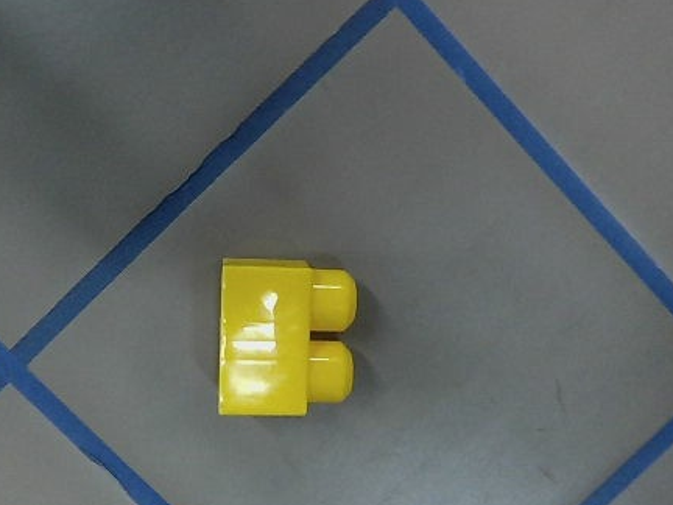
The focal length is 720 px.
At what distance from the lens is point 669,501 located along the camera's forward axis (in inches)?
13.97

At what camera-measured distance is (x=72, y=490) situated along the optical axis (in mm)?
320

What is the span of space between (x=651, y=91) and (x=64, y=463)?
31.4 cm

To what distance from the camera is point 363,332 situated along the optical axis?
33.1cm

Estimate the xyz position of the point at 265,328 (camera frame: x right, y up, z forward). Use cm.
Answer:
(-2.9, -3.1, 29.3)

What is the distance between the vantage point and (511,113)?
330 mm

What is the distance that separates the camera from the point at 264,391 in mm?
295

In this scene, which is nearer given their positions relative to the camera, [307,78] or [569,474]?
[307,78]

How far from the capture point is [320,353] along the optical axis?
304mm

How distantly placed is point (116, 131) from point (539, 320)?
0.686 ft

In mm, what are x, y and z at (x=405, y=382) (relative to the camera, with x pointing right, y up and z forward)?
(32, -60, 335)

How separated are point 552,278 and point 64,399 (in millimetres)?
229

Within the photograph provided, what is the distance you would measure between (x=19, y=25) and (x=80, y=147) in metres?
0.057

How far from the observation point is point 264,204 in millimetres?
321

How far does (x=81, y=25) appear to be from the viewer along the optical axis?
30.5 centimetres

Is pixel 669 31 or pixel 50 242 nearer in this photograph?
pixel 50 242

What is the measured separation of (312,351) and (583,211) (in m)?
0.140

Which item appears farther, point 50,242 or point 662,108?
point 662,108

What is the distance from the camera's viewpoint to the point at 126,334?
1.044 ft

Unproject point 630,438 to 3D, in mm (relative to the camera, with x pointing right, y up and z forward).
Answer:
(138, -88, 350)
